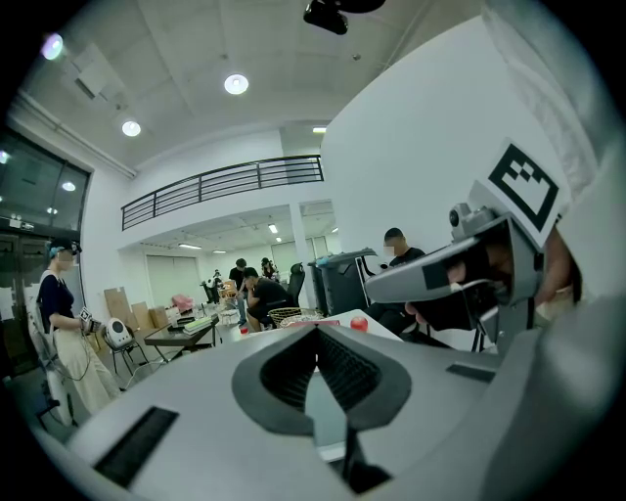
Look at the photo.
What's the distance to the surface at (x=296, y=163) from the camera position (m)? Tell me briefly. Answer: Somewhere near 3.33 m.
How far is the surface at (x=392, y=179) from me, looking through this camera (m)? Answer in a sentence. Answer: It's roughly 1.40 m from the lens.
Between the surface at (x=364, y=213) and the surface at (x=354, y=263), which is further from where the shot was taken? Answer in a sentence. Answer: The surface at (x=364, y=213) is more distant.
